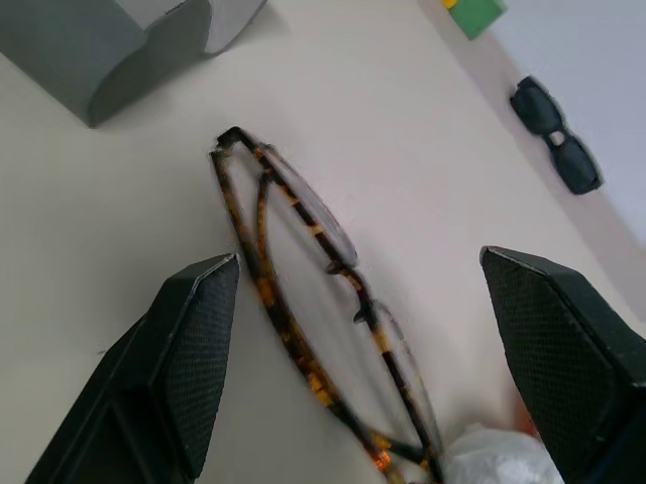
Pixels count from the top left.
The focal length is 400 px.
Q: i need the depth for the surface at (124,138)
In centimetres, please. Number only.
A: 12.7
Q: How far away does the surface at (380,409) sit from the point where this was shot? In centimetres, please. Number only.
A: 14.4
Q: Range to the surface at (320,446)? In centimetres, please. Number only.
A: 12.2
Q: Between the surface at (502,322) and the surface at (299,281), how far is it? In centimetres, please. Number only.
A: 7.5
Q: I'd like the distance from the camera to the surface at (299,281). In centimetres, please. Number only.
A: 14.7
